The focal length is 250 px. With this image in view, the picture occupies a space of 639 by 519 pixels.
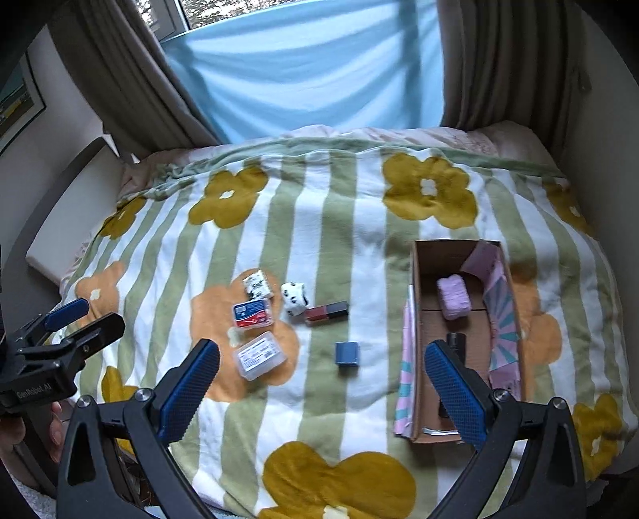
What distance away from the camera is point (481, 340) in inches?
13.51

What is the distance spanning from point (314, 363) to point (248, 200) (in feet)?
1.423

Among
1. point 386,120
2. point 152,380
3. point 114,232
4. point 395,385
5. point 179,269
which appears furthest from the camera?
point 386,120

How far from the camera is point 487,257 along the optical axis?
1.171 ft

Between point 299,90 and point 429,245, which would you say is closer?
point 429,245

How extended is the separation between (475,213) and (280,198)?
44.9 centimetres

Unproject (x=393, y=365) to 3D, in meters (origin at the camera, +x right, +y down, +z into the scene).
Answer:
(0.123, 0.149, 0.369)

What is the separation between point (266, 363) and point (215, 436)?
0.174 metres

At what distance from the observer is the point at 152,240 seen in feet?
1.997

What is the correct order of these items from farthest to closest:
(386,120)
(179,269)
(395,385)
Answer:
(386,120) > (179,269) > (395,385)

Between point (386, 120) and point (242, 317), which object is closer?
point (242, 317)

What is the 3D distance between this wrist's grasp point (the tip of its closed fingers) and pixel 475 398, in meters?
0.084

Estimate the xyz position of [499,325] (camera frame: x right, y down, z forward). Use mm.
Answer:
(295, 84, 314)

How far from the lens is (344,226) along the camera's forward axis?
49.5 cm

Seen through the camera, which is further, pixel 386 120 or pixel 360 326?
pixel 386 120

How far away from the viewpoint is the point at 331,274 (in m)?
0.473

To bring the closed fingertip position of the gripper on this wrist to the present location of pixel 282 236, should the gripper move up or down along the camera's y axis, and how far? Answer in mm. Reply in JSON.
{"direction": "up", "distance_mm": 118}

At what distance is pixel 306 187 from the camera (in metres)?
0.595

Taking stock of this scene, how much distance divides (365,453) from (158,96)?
1.225 meters

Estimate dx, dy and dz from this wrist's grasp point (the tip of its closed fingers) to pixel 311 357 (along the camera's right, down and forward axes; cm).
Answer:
(-1.3, 10.6, 27.3)

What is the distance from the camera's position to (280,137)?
0.705 m

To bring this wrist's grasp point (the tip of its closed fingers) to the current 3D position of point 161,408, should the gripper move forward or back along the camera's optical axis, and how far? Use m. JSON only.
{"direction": "back", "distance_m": 0.070}

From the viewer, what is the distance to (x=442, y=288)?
37.7 centimetres

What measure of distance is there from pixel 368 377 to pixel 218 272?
383 millimetres

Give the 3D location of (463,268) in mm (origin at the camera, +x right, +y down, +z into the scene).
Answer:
(264, -11, 394)

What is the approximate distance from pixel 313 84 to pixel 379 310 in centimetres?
87.5

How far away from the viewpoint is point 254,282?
0.479 metres
